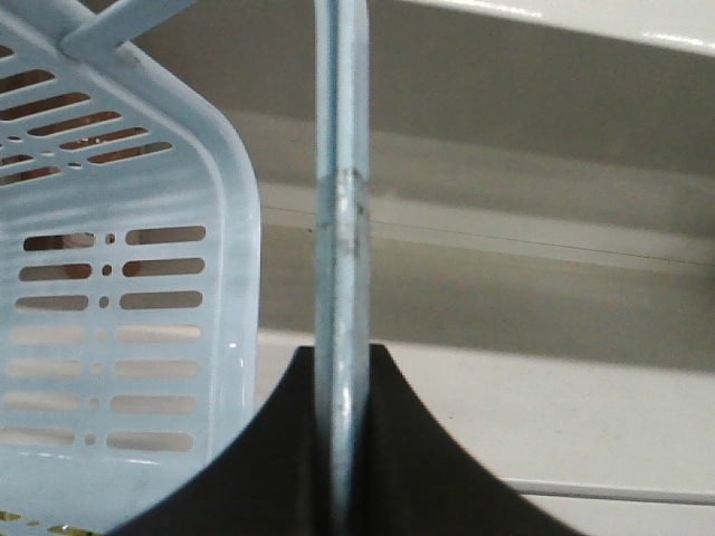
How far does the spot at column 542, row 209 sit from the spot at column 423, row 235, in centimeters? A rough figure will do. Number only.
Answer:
14
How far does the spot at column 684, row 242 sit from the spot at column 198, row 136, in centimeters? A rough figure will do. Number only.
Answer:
66
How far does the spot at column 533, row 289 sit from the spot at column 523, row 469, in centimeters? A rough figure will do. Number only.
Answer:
26
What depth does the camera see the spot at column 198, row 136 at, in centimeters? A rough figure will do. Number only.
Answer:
24
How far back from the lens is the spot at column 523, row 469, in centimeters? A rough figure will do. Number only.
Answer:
38
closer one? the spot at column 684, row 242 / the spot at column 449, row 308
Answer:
spot at column 449, row 308
